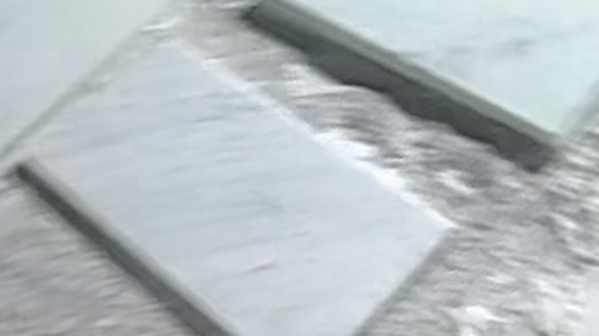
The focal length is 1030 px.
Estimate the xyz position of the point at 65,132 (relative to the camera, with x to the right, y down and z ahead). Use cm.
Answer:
(-17.7, -2.8, 82.1)

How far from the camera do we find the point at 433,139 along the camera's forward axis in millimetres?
764

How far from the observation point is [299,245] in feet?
2.37

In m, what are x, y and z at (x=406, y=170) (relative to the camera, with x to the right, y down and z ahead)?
(0.078, 0.002, 0.750)

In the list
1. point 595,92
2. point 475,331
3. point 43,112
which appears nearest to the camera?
point 475,331

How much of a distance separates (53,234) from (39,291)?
45 mm

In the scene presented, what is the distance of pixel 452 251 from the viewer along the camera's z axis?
69.8 centimetres

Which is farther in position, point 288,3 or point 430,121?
point 288,3

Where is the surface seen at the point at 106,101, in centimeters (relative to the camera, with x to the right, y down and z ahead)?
(-14.9, -5.3, 83.5)

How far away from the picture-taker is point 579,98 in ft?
2.46

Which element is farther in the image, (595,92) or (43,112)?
(43,112)

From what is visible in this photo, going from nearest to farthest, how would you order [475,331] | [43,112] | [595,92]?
[475,331]
[595,92]
[43,112]

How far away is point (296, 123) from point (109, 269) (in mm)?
173

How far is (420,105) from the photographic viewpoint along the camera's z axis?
783 millimetres

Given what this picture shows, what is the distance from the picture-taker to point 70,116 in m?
0.83

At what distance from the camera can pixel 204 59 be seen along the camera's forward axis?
0.85 metres

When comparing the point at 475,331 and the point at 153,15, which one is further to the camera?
the point at 153,15

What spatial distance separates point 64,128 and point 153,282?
6.62 inches

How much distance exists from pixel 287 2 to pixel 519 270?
1.057 feet

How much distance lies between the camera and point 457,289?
0.68 metres

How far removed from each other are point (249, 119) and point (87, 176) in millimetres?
126

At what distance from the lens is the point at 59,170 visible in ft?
2.62

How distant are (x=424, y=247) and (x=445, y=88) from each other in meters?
0.14
